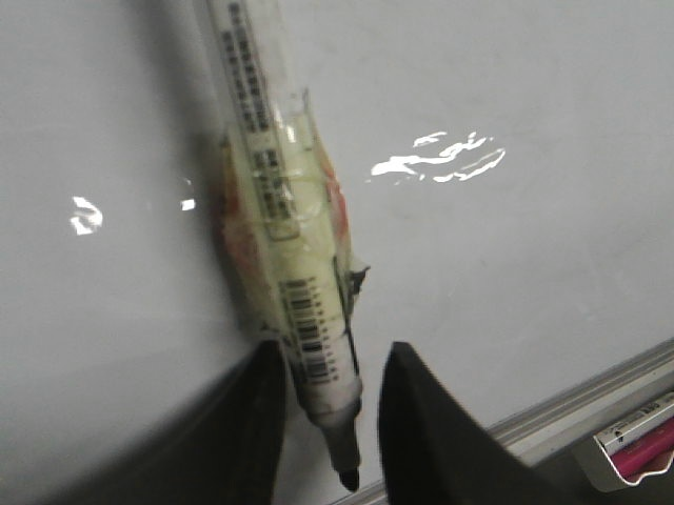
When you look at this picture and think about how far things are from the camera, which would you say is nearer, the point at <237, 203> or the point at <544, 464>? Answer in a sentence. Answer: The nearer one is the point at <237, 203>.
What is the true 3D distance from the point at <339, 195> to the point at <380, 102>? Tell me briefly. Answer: Roughly 0.029 m in a straight line.
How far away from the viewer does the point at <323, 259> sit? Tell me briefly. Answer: 0.101 m, roughly.
